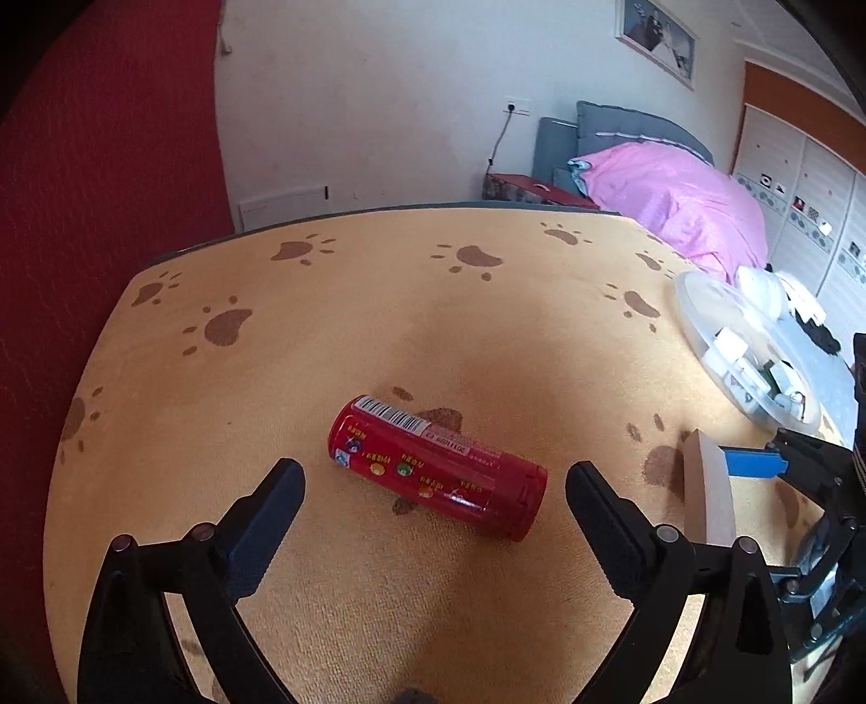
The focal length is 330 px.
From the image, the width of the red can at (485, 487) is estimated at 32mm.
